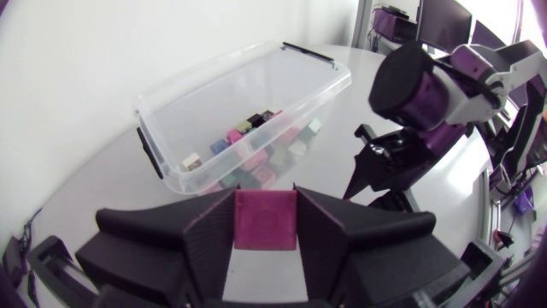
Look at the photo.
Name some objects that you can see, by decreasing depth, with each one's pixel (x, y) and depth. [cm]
- green cube: [243, 127]; 38.7 cm
- blue cube: [220, 145]; 36.7 cm
- green cube: [306, 135]; 30.6 cm
- clear plastic bin: [179, 117]; 29.3 cm
- green cube: [278, 158]; 28.2 cm
- green cube: [247, 181]; 24.8 cm

